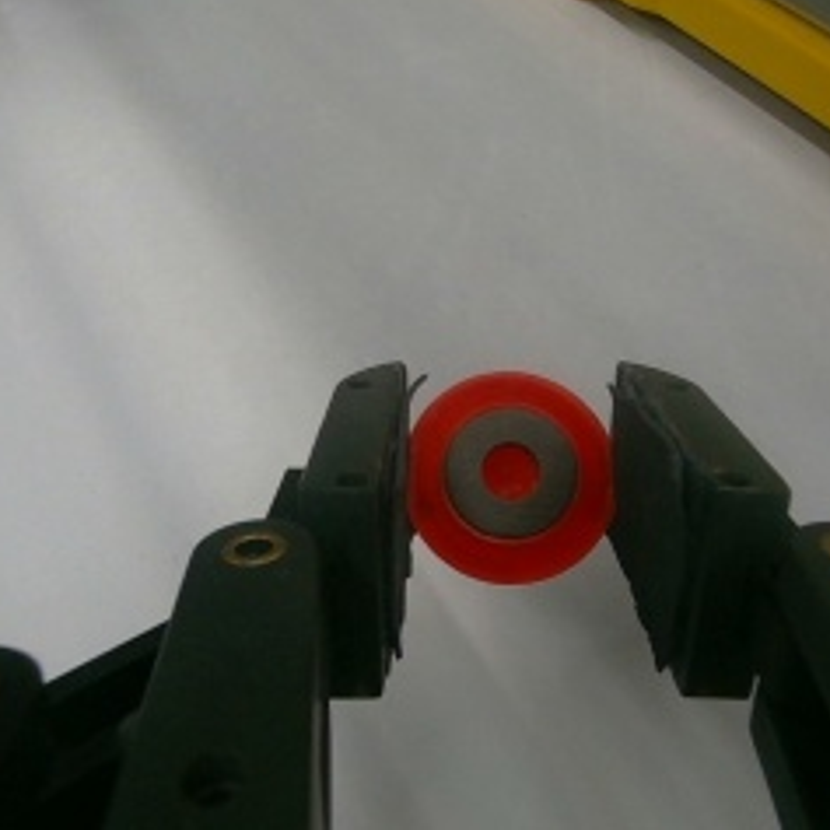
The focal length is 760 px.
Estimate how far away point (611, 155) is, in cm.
21.5
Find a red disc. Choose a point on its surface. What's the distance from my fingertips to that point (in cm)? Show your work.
Where the fingertips would meet: at (510, 453), depth ≈ 11.2 cm
Red disc: at (499, 558), depth ≈ 8.6 cm
Forward = object depth − fingertip depth = 8.6 − 11.2 = -2.6 cm
Right of the fingertips ≈ -0.3 cm
Down from the fingertips ≈ 1.0 cm
Total distance = √(forward² + right² + down²) = √((-2.6)² + (-0.3)² + 1.0²) = 2.8 cm
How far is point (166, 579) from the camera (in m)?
0.15
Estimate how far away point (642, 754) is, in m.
0.13
